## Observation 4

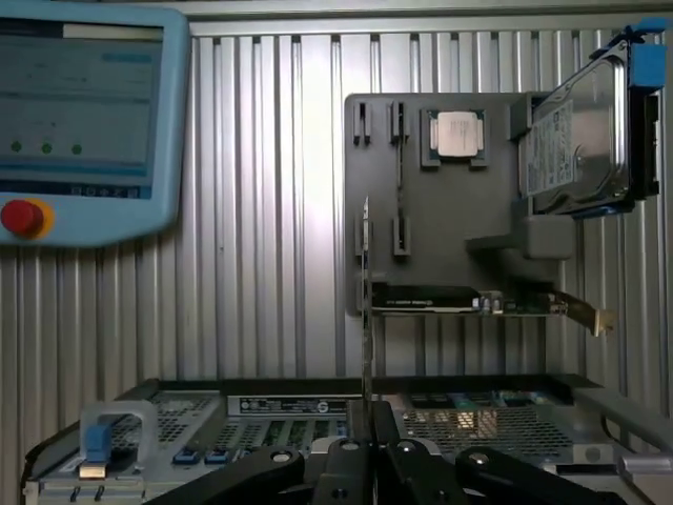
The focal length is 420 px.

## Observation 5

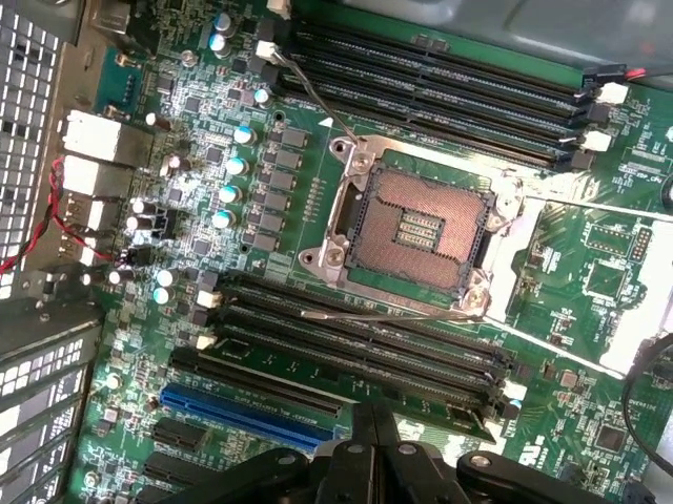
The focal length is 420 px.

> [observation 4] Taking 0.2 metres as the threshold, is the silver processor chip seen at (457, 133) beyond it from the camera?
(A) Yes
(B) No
(A)
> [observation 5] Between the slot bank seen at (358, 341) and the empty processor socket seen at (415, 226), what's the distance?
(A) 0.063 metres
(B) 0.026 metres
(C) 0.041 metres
(A)
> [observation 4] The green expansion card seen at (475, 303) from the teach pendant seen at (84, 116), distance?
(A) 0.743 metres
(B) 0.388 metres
(B)
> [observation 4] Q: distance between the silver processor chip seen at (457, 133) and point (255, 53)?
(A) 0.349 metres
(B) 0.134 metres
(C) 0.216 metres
(C)
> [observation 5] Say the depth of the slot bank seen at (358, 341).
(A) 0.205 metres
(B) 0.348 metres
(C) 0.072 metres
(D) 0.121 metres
(A)
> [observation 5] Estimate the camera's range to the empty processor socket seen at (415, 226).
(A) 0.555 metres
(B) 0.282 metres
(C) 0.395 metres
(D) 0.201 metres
(D)
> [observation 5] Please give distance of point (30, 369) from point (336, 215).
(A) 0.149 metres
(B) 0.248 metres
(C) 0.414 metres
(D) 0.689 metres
(A)
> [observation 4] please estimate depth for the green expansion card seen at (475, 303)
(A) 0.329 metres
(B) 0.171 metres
(A)
